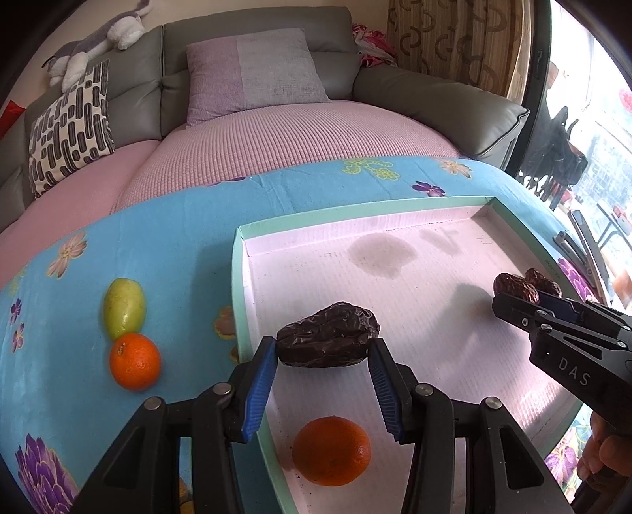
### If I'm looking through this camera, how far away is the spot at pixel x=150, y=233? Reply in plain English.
20.6 centimetres from the camera.

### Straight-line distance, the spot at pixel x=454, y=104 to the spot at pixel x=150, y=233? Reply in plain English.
It's about 69.2 centimetres.

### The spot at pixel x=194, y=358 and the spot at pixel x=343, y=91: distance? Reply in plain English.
Close to 93.9 centimetres.

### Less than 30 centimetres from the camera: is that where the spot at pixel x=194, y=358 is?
Yep

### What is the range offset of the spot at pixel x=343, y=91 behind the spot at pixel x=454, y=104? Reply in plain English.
Around 26.4 centimetres, I think.

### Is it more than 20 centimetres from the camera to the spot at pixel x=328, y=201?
Yep

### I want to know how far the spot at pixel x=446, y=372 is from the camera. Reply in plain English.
That's 13.2 centimetres.

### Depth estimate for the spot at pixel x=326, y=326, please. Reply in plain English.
About 11.4 centimetres.

